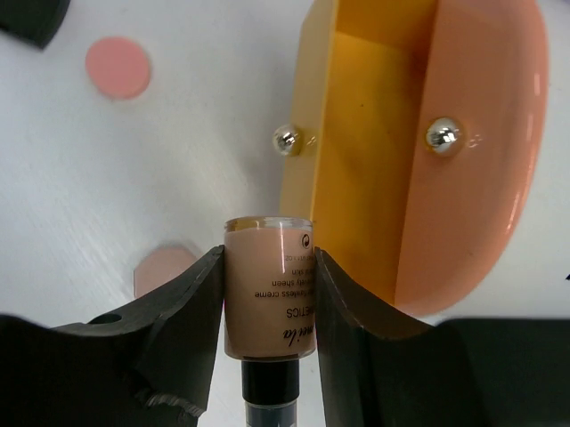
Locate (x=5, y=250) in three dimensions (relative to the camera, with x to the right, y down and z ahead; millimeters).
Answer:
(-263, 30, 324)

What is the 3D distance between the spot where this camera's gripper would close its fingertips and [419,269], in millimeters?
113

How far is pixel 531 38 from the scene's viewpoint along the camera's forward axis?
162 millimetres

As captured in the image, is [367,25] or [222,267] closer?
[222,267]

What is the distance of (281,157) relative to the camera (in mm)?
385

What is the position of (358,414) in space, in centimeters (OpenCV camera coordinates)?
(1.6, 4.2, 7.4)

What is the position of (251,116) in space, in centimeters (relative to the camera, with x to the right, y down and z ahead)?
(-3.6, -11.0, 37.4)

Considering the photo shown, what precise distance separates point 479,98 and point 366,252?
0.485ft

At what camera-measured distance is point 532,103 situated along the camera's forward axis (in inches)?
6.22

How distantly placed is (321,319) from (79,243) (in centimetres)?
30.3

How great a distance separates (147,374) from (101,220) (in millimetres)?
319

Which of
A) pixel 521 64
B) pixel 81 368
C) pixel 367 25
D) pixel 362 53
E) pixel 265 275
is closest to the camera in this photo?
pixel 81 368

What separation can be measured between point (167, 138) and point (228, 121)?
0.065 m

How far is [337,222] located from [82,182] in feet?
0.814

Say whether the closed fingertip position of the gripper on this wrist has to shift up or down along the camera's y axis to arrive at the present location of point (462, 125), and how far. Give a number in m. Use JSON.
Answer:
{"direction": "up", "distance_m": 0.069}

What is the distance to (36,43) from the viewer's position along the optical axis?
31.0cm

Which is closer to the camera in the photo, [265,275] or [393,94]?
[265,275]

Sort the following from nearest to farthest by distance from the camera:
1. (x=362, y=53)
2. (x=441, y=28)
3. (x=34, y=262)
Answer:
1. (x=441, y=28)
2. (x=362, y=53)
3. (x=34, y=262)

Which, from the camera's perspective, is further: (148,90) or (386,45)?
(148,90)

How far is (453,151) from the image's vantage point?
0.195m

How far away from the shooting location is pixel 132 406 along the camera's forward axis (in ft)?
0.213

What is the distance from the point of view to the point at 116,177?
0.344 meters

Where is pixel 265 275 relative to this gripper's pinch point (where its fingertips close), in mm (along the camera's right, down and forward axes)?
(-1, 5, -18)

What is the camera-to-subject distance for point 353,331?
7.5 centimetres

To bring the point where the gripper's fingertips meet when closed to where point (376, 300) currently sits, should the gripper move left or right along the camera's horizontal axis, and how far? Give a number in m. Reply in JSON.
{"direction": "right", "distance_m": 0.030}

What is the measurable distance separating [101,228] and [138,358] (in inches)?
12.67

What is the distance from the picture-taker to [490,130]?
0.180m
